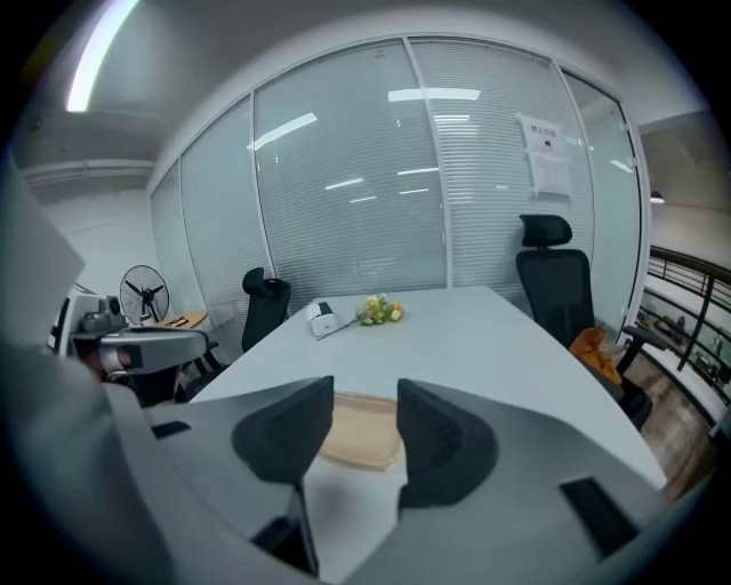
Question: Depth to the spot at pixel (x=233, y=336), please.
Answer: around 57.0 inches

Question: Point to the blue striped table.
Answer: I don't see a blue striped table.

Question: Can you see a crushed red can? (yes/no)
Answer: no

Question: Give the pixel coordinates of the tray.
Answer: (x=361, y=445)

